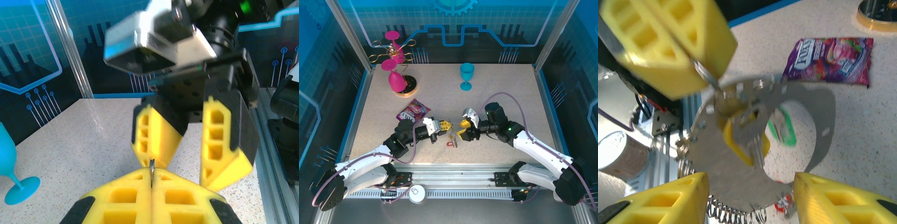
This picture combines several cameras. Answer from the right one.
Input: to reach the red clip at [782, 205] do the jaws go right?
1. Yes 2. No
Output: 1.
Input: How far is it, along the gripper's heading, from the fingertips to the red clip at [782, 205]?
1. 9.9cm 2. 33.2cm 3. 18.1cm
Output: 1.
